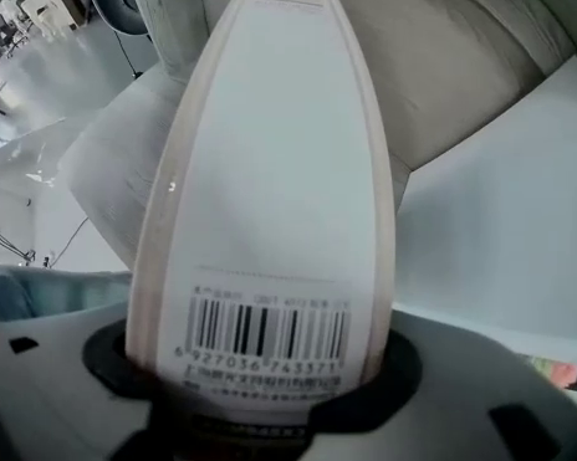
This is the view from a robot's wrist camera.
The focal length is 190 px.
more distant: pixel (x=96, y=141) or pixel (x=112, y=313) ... Pixel (x=96, y=141)
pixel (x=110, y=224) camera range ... 9 inches
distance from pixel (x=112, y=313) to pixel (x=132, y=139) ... 14 inches
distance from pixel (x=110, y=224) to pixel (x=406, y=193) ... 20 inches
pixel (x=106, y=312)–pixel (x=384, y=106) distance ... 16 inches
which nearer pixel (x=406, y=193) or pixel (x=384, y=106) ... Pixel (x=384, y=106)
